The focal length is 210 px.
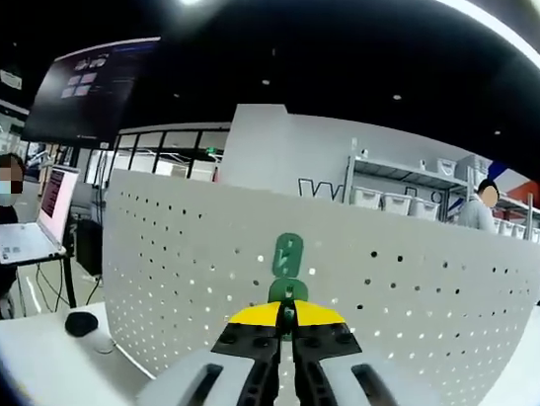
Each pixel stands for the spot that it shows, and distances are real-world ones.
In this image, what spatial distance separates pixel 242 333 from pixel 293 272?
0.118 m

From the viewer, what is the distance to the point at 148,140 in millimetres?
4361

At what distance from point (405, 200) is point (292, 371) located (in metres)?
2.117

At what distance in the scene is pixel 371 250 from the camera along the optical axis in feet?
0.537

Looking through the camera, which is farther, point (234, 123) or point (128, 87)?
point (234, 123)

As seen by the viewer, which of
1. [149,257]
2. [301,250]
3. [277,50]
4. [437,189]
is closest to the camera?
[301,250]

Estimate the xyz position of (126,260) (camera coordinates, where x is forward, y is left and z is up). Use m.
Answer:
(0.264, 0.228, -0.089)

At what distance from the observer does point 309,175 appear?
8.745 feet

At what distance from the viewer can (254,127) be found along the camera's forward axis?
114.75 inches

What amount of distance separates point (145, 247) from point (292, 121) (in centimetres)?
289.0

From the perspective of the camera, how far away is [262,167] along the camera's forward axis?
2797 millimetres

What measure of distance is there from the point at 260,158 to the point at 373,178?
1526 mm

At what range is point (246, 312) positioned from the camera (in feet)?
0.297

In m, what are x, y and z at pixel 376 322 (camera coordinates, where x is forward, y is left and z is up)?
(0.153, -0.098, -0.113)

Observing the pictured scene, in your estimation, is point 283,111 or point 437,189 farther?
point 283,111

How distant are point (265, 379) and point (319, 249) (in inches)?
5.47

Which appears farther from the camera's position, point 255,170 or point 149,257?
point 255,170

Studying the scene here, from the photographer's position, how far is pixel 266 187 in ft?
9.017

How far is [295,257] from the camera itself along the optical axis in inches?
7.23

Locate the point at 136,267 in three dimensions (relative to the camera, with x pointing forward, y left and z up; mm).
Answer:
(254, 200, -94)

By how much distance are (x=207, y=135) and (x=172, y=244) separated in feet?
13.389

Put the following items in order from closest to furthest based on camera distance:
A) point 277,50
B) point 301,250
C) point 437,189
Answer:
point 301,250, point 277,50, point 437,189

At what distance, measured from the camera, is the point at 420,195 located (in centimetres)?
222.4
